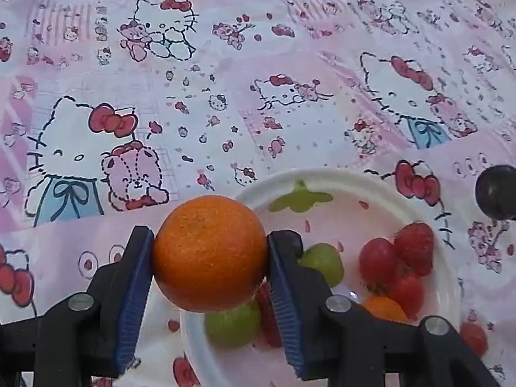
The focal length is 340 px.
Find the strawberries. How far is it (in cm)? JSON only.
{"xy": [415, 245], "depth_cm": 19.8}
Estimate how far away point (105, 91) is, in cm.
30.8
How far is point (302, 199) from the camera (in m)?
0.247
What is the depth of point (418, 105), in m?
0.304
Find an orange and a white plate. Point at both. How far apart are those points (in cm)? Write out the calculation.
Orange: at (209, 253), depth ≈ 10.3 cm
White plate: at (446, 285), depth ≈ 19.1 cm
Gap across the image ≈ 18.7 cm
Depth gap = 19.1 − 10.3 = 8.8 cm
Total distance = √(gap across the image² + depth gap²) = √(18.7² + 8.8²) = 20.7 cm
